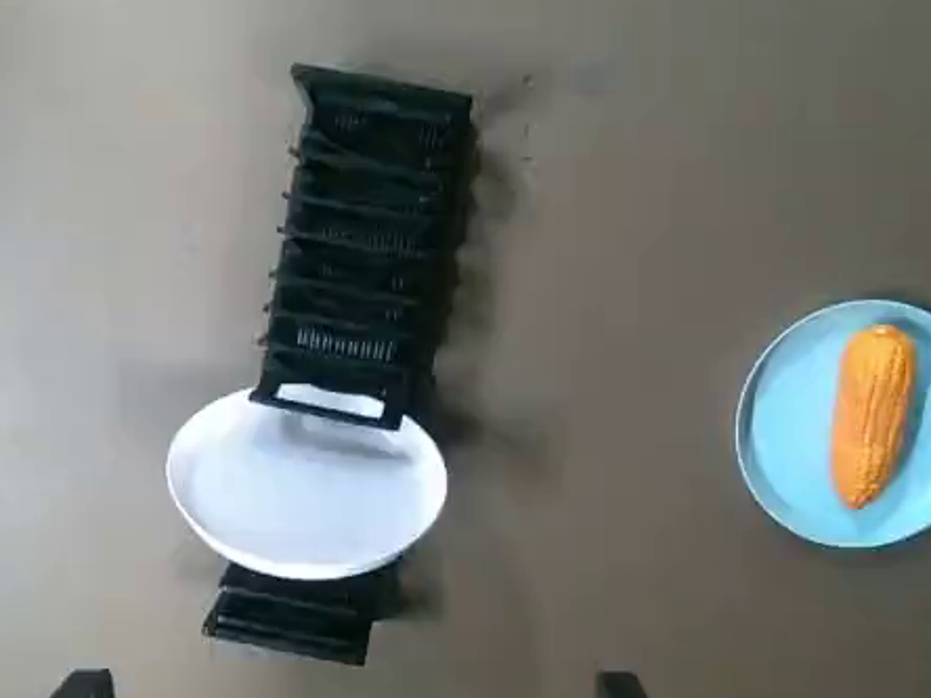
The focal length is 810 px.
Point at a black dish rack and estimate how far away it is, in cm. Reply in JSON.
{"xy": [386, 151], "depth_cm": 57.6}
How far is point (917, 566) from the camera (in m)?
0.62
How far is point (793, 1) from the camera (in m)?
0.57
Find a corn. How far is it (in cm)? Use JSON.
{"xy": [875, 390], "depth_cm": 56.5}
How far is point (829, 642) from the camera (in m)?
0.64
